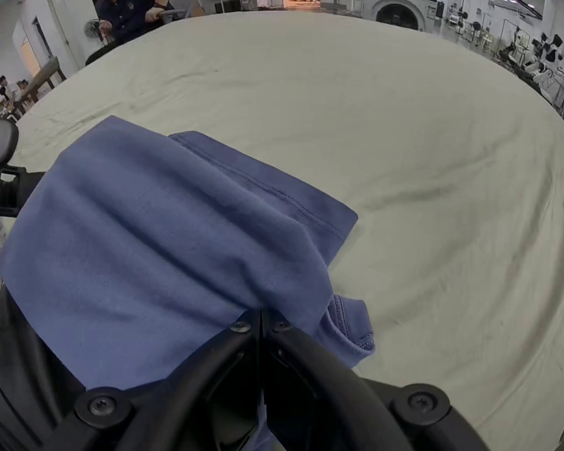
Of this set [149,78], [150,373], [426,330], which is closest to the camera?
[426,330]

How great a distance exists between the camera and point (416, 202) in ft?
0.49

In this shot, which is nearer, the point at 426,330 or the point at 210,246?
the point at 426,330

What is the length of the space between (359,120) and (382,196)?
95mm

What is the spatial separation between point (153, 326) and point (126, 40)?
1750 millimetres

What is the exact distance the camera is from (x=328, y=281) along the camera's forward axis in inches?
6.44

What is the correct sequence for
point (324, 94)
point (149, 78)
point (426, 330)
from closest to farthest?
point (426, 330) → point (324, 94) → point (149, 78)

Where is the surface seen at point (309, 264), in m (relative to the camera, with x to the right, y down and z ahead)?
(0.020, 0.029, 0.166)

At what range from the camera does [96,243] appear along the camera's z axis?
0.529 ft

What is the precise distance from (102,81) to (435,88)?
27.54 inches

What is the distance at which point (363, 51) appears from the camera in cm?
32.1

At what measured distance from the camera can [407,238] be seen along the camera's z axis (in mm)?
135

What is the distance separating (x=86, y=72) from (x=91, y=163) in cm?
75.1

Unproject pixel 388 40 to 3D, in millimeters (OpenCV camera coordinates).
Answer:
(277, -450, 394)

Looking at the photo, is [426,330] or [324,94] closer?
[426,330]

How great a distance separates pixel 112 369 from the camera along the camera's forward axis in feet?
0.44

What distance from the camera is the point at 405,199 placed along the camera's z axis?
15.1 cm

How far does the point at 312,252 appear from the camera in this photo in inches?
6.62

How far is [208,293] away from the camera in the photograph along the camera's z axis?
0.17m

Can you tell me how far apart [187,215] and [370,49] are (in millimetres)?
447

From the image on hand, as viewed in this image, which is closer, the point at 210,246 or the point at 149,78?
the point at 210,246

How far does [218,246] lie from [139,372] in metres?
0.13

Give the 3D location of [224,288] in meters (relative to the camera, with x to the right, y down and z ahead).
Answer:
(-0.043, 0.049, 0.165)
